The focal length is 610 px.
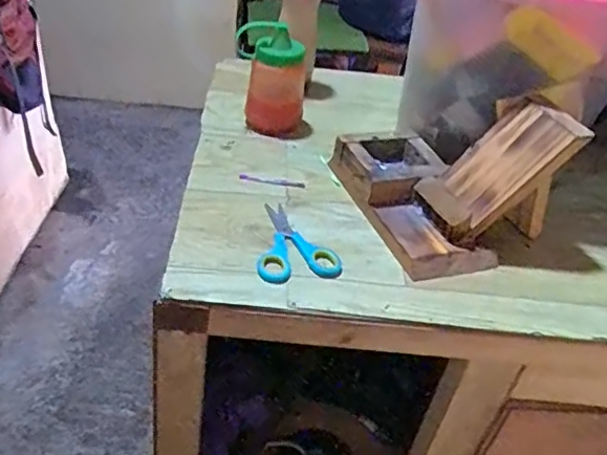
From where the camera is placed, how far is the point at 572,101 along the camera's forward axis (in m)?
0.646

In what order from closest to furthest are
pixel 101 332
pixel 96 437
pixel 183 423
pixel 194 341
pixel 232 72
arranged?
pixel 194 341
pixel 183 423
pixel 232 72
pixel 96 437
pixel 101 332

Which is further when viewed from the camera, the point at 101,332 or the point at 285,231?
the point at 101,332

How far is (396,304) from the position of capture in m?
0.547

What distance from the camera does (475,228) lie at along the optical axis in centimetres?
59.6

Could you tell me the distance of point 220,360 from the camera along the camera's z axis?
27.89 inches

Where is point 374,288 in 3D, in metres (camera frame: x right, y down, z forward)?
(0.065, 0.056, 0.559)

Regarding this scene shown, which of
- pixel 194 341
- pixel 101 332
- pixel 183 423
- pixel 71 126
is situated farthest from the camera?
pixel 71 126

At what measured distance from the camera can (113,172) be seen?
2410mm

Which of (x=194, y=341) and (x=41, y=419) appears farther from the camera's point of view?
(x=41, y=419)

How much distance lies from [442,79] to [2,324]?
1601 millimetres

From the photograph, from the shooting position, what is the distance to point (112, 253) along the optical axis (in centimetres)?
208.6

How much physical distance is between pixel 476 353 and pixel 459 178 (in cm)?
17.9

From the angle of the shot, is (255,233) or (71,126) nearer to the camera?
(255,233)

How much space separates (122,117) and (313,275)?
2.315 m

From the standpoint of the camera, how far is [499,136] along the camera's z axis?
2.033ft

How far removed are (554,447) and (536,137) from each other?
1.032ft

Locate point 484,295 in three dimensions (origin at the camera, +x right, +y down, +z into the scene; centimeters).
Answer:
(16.6, 6.2, 56.7)

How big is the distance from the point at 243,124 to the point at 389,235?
272mm

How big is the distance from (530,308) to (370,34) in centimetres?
230.9

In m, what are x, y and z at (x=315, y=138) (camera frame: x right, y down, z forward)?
(0.014, -0.113, 0.772)

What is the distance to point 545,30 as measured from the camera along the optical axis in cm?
59.6

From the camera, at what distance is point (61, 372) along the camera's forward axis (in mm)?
1676
